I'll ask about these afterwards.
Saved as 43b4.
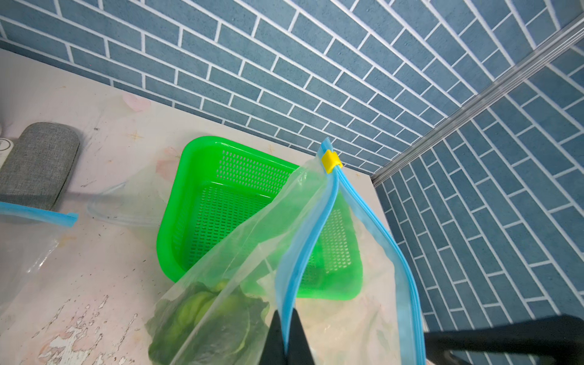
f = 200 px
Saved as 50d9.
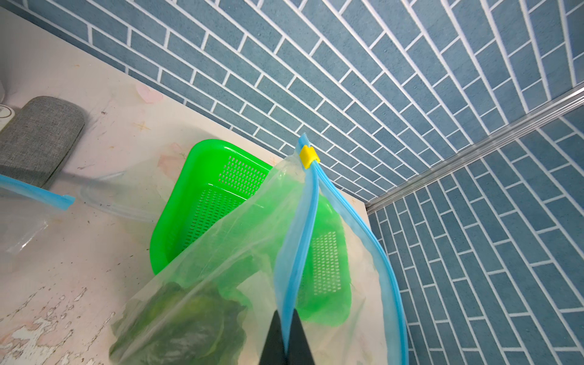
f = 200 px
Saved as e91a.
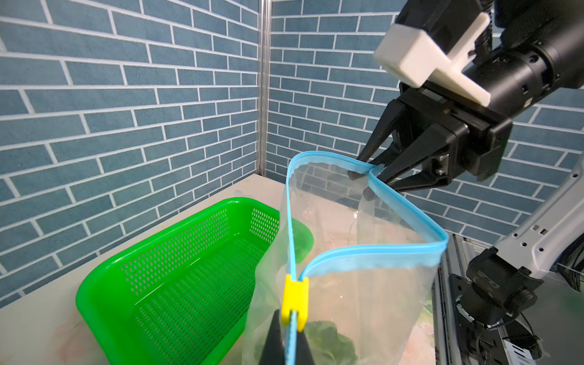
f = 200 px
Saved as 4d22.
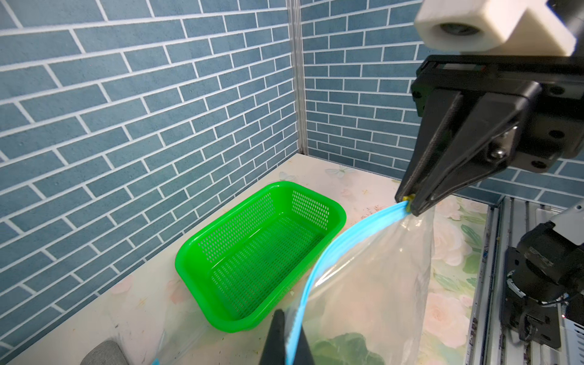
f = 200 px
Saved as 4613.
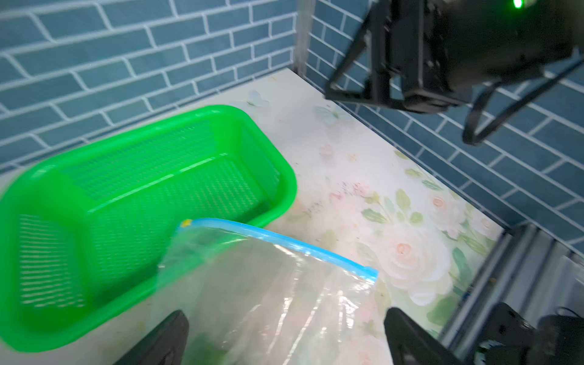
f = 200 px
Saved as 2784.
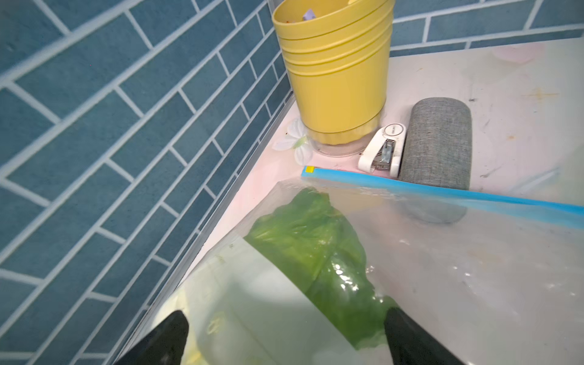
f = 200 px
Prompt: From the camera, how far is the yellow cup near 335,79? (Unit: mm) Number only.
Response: 198

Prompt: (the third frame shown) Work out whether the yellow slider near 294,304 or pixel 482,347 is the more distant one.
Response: pixel 482,347

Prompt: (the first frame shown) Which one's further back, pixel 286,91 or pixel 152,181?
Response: pixel 286,91

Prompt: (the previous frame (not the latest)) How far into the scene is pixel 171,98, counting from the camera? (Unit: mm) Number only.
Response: 528

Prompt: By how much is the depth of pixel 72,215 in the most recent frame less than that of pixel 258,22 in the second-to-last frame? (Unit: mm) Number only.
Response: 317

